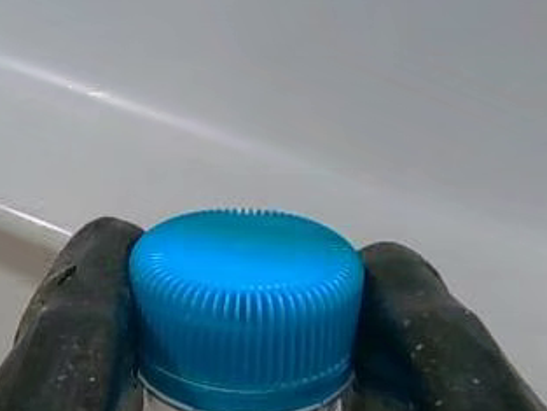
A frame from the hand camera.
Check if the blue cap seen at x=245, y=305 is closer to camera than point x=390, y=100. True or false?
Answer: True
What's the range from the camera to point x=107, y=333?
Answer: 6.8 centimeters
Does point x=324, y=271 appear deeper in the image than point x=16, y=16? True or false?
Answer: False
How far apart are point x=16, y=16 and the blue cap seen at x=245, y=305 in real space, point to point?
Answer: 18.3 centimeters
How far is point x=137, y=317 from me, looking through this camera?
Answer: 8.0 centimeters
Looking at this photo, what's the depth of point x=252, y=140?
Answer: 21.5 centimeters
